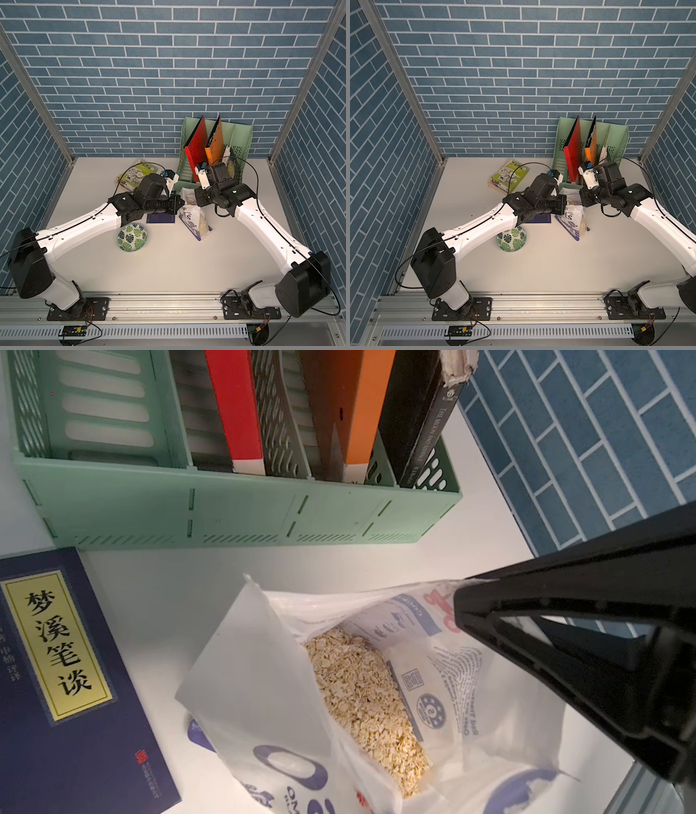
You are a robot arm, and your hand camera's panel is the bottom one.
Prompt: Could you tell me how long the yellow title label at pixel column 57, row 647 is in the real world?
Response: approximately 9.1 centimetres

Prompt: Tell me which of the red folder at pixel column 226, row 375 and the orange folder at pixel column 352, row 375 is more distant from the lens.
Response: the orange folder

